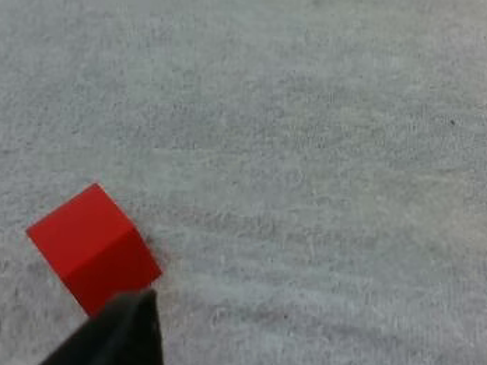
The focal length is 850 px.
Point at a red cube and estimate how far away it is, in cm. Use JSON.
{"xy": [93, 244], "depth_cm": 37.6}
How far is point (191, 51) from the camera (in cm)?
52.0
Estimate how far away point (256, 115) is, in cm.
47.1
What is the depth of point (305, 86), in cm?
48.1
